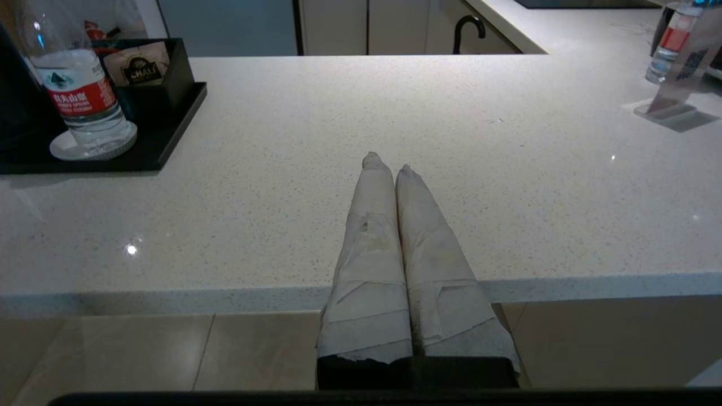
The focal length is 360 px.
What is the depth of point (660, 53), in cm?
66.4
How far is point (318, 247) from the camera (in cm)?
36.7
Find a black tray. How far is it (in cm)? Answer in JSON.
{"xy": [31, 159], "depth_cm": 46.4}
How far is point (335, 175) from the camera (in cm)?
45.6
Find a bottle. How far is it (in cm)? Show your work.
Position in the image: (61, 55)
Endpoints: (46, 88), (99, 61)
Size in the image = sqrt((99 - 46)^2 + (88 - 61)^2) = 59 px
Physical size: about 6.4 cm
Depth = focal length * physical size / size in the image = 360 * 6.4 / 59 = 39.1 cm
